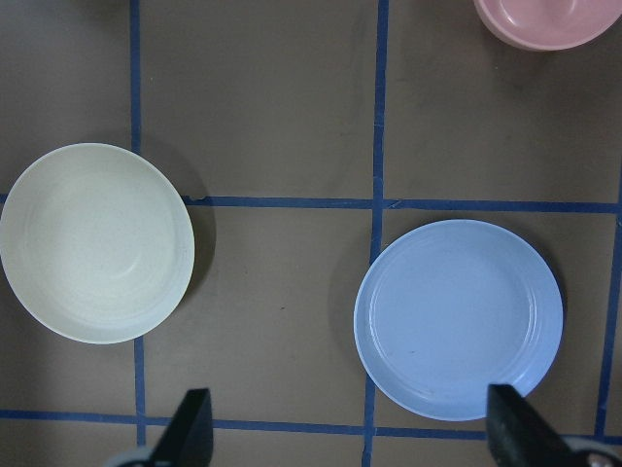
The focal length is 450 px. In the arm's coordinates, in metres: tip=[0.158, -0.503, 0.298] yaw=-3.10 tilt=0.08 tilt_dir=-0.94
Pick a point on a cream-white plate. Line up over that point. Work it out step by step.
Cream-white plate: at (95, 242)
Spot straight below the gripper: (340, 277)
Gap right in the image ≈ -0.254 m
Gap up in the image ≈ 0.041 m
Image right, in the arm's axes = (cos(yaw), sin(yaw)) = (cos(-3.10), sin(-3.10)) = (-0.999, -0.042)
Image up, in the arm's axes = (-sin(yaw), cos(yaw)) = (0.042, -0.999)
Move = gap right * image right + gap up * image up = -0.254 * (-0.999, -0.042) + 0.041 * (0.042, -0.999) = (0.255, -0.030) m
New position = tip + move = (0.158, -0.503) + (0.255, -0.030) = (0.413, -0.533) m
Length of the move = sqrt(0.255^2 + (-0.030)^2) = 0.257 m
Lined up already (within 0.02 m)? 0.257 >= 0.02, so no
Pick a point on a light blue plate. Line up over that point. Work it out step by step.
Light blue plate: at (459, 319)
Spot straight below the gripper: (340, 277)
Gap right in the image ≈ 0.119 m
Gap up in the image ≈ -0.045 m
Image right, in the arm's axes = (cos(yaw), sin(yaw)) = (cos(-3.10), sin(-3.10)) = (-0.999, -0.042)
Image up, in the arm's axes = (-sin(yaw), cos(yaw)) = (0.042, -0.999)
Move = gap right * image right + gap up * image up = 0.119 * (-0.999, -0.042) + (-0.045) * (0.042, -0.999) = (-0.121, 0.040) m
New position = tip + move = (0.158, -0.503) + (-0.121, 0.040) = (0.037, -0.463) m
Length of the move = sqrt((-0.121)^2 + 0.040^2) = 0.127 m
Lined up already (within 0.02 m)? 0.127 >= 0.02, so no
